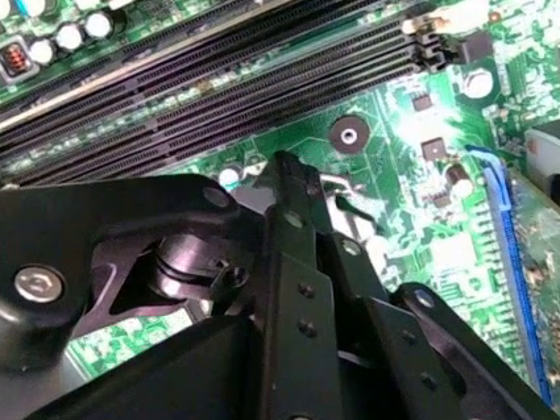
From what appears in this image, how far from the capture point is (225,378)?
0.244ft

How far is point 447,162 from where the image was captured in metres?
0.16

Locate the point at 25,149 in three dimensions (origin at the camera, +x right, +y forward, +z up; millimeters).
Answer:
(-77, 154, 18)

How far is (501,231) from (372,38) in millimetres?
73

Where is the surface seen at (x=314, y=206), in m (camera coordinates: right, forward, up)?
(0.008, 0.133, 0.001)

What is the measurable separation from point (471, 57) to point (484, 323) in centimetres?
10.3

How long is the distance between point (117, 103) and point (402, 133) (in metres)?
0.09

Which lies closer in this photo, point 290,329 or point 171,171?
point 290,329

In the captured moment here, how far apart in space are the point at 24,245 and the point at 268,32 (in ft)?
0.30

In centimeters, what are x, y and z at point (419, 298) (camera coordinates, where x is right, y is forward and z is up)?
(3.2, 12.2, -2.0)

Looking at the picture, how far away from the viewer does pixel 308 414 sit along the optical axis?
0.222ft

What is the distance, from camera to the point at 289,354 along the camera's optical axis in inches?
3.00

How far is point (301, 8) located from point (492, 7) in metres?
0.05

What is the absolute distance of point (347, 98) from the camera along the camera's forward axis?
0.15 metres

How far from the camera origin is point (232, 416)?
0.07 metres

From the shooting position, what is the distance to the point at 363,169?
0.540 ft

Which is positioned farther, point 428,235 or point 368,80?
point 428,235

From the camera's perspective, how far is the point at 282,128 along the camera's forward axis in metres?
0.16

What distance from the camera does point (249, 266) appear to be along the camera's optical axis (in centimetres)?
11.0

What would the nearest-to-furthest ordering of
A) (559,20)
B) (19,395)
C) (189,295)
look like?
(19,395), (189,295), (559,20)

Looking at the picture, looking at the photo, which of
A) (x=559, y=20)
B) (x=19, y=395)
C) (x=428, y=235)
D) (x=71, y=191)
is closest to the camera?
(x=19, y=395)

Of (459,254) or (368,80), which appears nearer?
(368,80)

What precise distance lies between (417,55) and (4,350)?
0.12 metres
